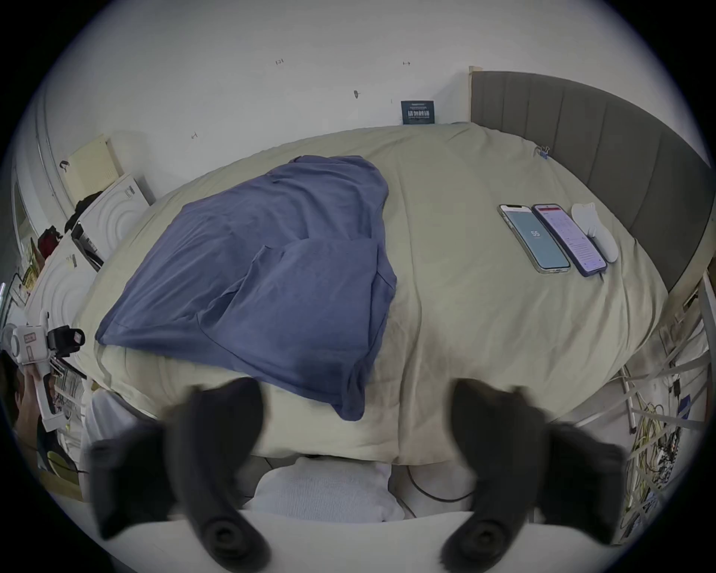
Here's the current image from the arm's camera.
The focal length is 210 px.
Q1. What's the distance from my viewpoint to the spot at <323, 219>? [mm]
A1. 311 mm

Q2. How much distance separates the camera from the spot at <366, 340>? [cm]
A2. 18 cm

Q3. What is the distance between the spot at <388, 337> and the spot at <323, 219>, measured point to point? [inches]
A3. 8 in

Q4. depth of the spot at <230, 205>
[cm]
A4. 42 cm

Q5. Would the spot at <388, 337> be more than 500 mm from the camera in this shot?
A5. nope

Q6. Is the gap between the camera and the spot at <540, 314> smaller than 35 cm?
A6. yep

